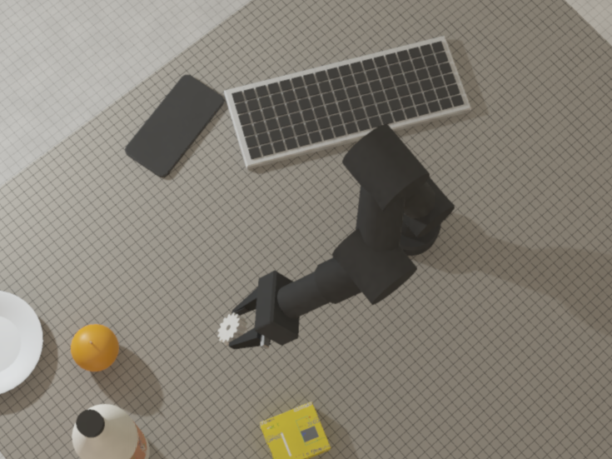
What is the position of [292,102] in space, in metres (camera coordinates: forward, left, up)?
(1.652, 0.020, 0.193)

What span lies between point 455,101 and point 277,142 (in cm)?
28.2

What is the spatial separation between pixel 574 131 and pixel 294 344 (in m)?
0.549

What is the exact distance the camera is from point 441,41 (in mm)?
1698

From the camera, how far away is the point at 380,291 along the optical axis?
1202mm

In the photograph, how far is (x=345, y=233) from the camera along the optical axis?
161.0 centimetres

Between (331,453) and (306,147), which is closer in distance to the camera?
(331,453)

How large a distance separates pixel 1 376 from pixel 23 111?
1.179 meters

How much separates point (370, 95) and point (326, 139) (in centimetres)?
10.0

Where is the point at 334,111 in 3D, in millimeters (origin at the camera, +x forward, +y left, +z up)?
(1651, -43, 180)

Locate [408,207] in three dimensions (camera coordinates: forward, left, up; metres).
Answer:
(1.348, -0.127, 0.028)

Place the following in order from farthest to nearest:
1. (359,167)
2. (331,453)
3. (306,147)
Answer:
(306,147), (331,453), (359,167)

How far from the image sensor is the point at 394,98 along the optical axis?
1.665m

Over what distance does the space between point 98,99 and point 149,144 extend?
1002mm

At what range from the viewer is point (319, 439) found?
1.489 m

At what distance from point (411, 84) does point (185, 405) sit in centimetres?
59.4

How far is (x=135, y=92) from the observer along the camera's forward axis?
1.666 metres

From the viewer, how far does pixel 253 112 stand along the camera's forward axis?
5.396 feet

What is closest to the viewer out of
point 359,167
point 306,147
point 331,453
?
point 359,167

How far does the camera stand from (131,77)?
8.541ft

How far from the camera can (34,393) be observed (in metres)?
1.520

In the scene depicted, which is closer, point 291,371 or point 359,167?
point 359,167

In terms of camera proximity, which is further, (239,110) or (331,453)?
(239,110)
